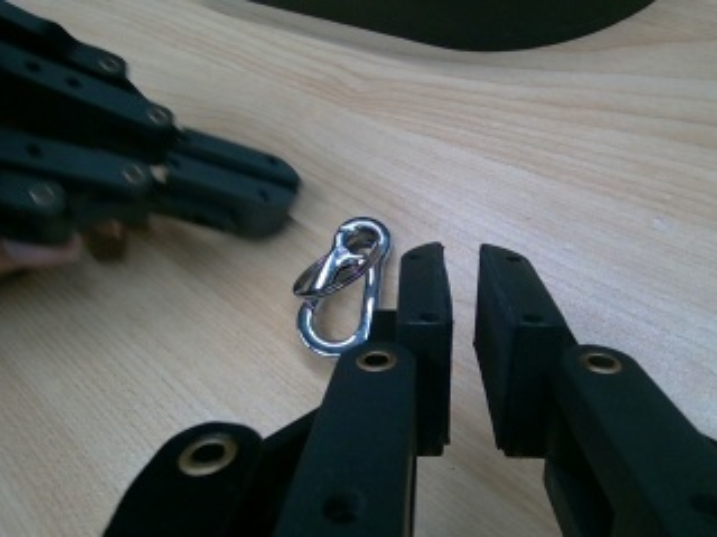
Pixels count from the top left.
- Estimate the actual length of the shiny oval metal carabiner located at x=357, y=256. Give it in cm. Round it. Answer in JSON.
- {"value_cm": 5}
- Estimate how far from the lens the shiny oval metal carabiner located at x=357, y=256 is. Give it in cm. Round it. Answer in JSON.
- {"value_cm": 15}
